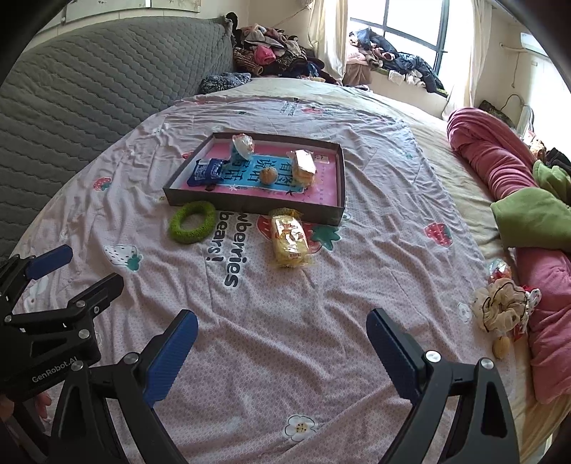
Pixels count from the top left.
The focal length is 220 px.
Operator: I'd like the distance from the camera to the spot at pixel x=371, y=140. Report lengths in m. Use a full sentence.
Robot: As far as I can tell, the spot at pixel x=371, y=140 is 0.535 m from the camera.
Operator: Could you work out the distance between the yellow snack pack at pixel x=288, y=240 and the walnut at pixel x=268, y=175 in m? Use a full sentence.
Robot: The direct distance between the yellow snack pack at pixel x=288, y=240 and the walnut at pixel x=268, y=175 works out to 0.153 m.
Operator: The walnut at pixel x=268, y=175 is how far from the camera in m? Use a full sentence.
Robot: Looking through the camera, the walnut at pixel x=268, y=175 is about 0.362 m away.
Operator: How far does the yellow snack pack at pixel x=288, y=240 lie from the point of view of this shot in m? Use a full sentence.
Robot: The yellow snack pack at pixel x=288, y=240 is at a depth of 0.268 m.
Operator: Along the viewing direction, how far away is the blue snack packet at pixel x=207, y=172 in m? Use a full sentence.
Robot: The distance from the camera to the blue snack packet at pixel x=207, y=172 is 0.368 m.
Operator: Let me know the depth of the dark shallow tray at pixel x=250, y=206. Report lengths in m. Use a full sentence.
Robot: The camera is separated from the dark shallow tray at pixel x=250, y=206 by 0.333 m.
Operator: I'm trying to figure out how much farther back the spot at pixel x=305, y=87 is than the white-and-blue wrapped ball at pixel x=243, y=145. Any idea in m? Use a full sentence.
Robot: Taking the white-and-blue wrapped ball at pixel x=243, y=145 as the reference, the spot at pixel x=305, y=87 is farther away by 0.671 m.
Operator: Given 0.25 m, is the wrapped cake bar at pixel x=303, y=166 nearer the camera than that? (Y/N)
Robot: N
